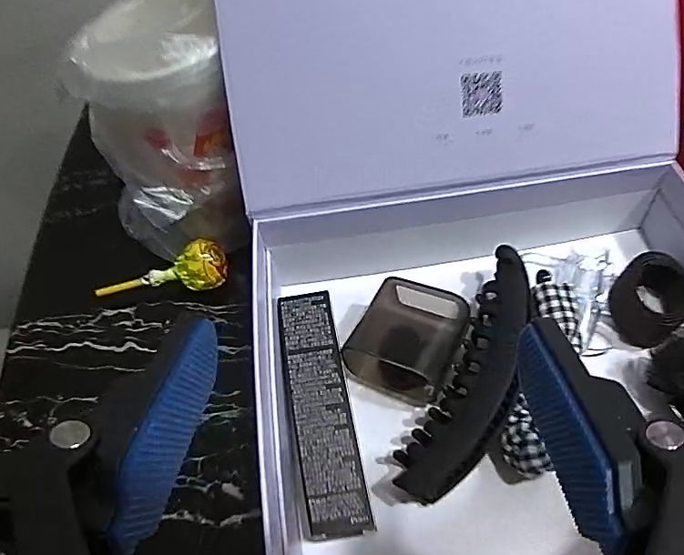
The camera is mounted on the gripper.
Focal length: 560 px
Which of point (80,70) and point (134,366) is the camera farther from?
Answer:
Point (134,366).
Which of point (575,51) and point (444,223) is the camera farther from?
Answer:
Point (444,223).
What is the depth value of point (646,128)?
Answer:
Around 24.4 cm.
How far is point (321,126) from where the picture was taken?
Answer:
Around 23.6 cm.
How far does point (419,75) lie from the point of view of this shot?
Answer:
Around 22.8 cm.
